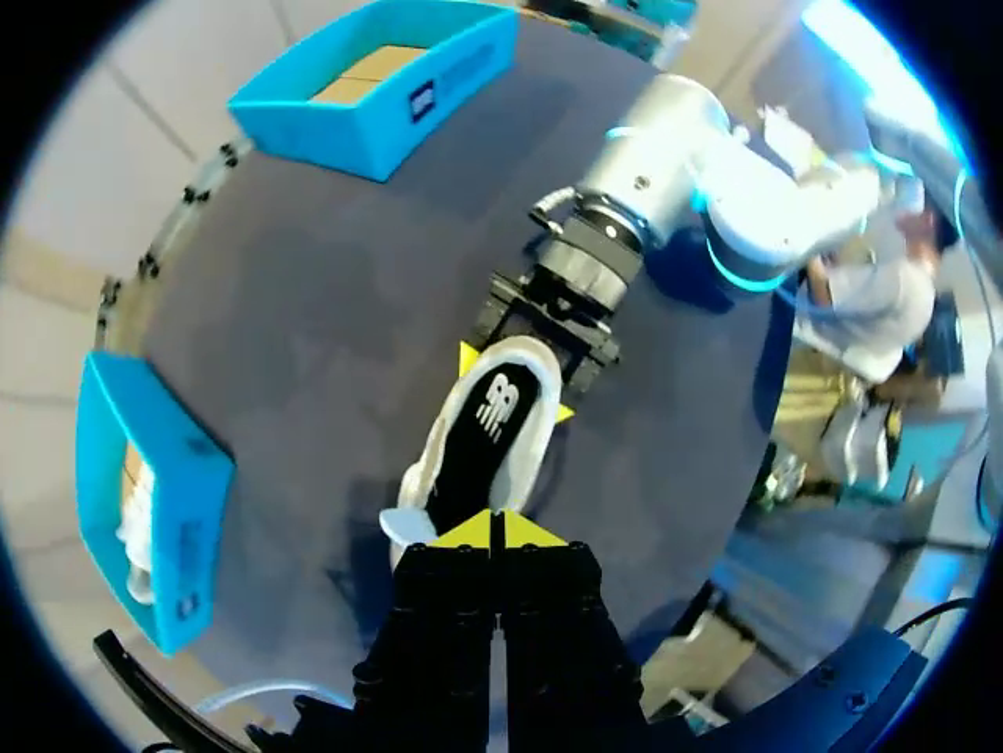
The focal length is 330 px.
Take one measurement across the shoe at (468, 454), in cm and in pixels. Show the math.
True size ≈ 8.9 cm
Endpoints: (431, 433), (531, 490)
Apparent size = √((531 - 431)² + (490 - 433)²) = 115 px
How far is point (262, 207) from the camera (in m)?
0.345
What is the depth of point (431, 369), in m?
0.344
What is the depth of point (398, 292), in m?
0.348
